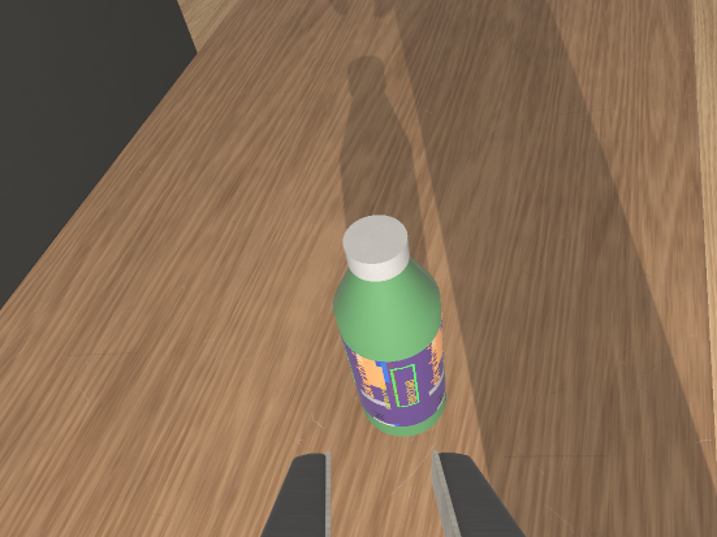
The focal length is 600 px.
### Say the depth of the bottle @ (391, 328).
0.290 metres

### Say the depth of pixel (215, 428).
0.400 metres

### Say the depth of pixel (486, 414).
0.381 metres

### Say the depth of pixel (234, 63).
0.689 metres

